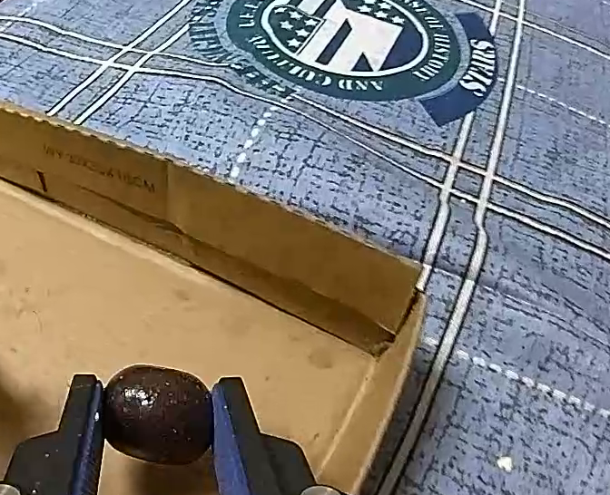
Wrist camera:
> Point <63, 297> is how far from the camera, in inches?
approx. 6.3 in
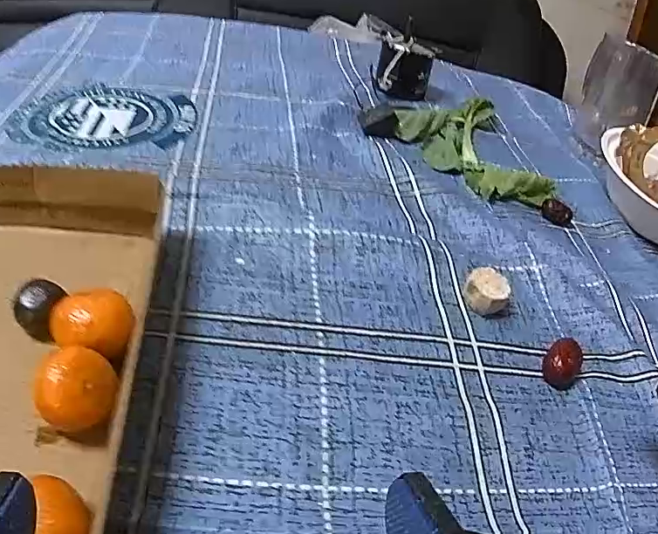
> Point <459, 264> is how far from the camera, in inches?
approx. 13.0 in
